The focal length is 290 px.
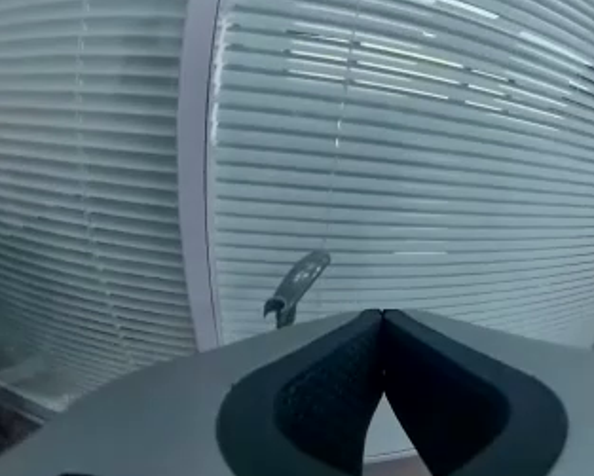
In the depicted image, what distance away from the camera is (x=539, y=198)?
35.5cm

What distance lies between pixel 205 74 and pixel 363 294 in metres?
0.362

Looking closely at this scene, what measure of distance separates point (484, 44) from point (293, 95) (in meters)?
0.260

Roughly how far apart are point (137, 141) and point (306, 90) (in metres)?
0.216

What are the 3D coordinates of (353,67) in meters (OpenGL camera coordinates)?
(0.057, 0.195, -0.286)

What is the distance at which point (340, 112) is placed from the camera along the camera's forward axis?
1.025 feet

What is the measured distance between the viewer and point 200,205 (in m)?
0.361

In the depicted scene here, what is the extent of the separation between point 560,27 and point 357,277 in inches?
19.63

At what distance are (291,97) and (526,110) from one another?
0.335 metres

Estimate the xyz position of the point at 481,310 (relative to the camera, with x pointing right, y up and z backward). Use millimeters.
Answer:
(326, -149, -461)

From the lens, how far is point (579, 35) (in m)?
0.221

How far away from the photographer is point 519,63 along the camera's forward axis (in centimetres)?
26.0

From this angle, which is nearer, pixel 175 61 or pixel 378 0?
pixel 378 0

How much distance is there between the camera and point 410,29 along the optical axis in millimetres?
258

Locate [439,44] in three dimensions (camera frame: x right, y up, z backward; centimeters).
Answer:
(16.2, 23.3, -26.3)

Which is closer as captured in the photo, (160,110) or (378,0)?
(378,0)

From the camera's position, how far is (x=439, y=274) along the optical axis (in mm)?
419

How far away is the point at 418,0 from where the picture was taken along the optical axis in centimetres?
24.1

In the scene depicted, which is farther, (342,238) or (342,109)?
(342,238)

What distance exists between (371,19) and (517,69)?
0.725 feet

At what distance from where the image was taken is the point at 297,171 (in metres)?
0.348
